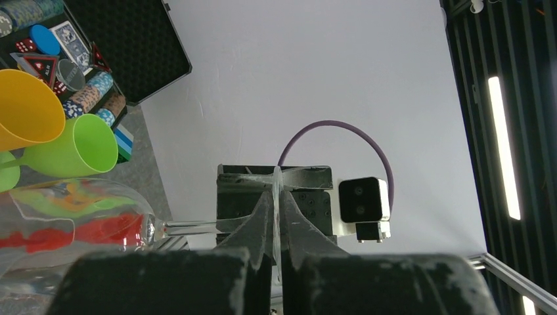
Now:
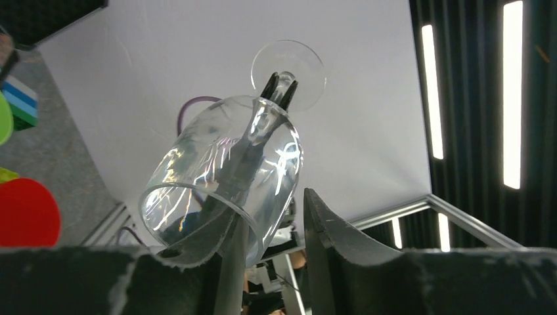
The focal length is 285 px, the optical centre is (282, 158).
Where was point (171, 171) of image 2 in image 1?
moved
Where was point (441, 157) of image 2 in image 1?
[518, 217]
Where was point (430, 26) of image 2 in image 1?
[497, 78]
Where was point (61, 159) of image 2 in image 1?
[142, 188]
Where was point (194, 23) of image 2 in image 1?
[254, 83]
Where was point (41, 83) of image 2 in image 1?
[137, 129]
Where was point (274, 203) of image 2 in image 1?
moved
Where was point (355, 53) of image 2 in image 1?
[398, 107]
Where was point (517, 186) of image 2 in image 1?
out of view
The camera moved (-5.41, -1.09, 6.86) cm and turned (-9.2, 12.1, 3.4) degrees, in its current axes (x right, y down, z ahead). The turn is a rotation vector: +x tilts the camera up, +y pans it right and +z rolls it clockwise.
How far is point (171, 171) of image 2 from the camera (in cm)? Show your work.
Same point in image 1: it moved, so can't triangulate
Depth by eye ~ 12.7 cm
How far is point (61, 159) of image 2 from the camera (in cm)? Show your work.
Same point in image 1: (142, 188)
Lens distortion: small
Without the rotation = (142, 188) rotated by (9.2, -12.1, -3.4) degrees = (60, 154)
Shift in y = 154 - 159 = -5 px, too small to triangulate
Depth by eye ~ 59.9 cm
